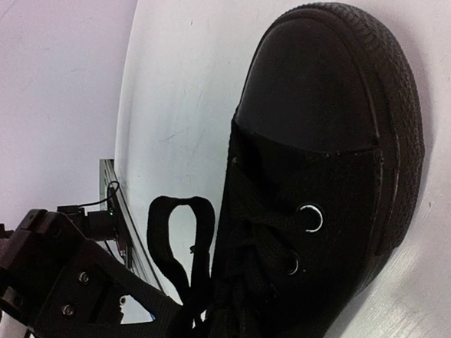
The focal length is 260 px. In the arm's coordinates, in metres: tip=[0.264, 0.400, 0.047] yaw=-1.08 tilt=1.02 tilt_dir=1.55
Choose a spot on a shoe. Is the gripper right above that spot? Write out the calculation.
Shoe: pixel (327, 149)
Where the gripper would land: (321, 283)
Error right in the image ≈ 0.032 m
Error up in the image ≈ 0.061 m
Image right, in the arm's axes = (cos(yaw), sin(yaw)) = (cos(-1.08), sin(-1.08)) = (0.471, -0.882)
Image up, in the arm's axes = (-sin(yaw), cos(yaw)) = (0.882, 0.471)
Move = error right × image right + error up × image up = 0.032 × (0.471, -0.882) + 0.061 × (0.882, 0.471) = (0.069, 0.001) m
Target = tip + move = (0.264, 0.400) + (0.069, 0.001) = (0.333, 0.401) m
Distance to move = √(0.069² + 0.001²) = 0.069 m
Lined up (within 0.02 m)? 0.069 ≥ 0.02, so no
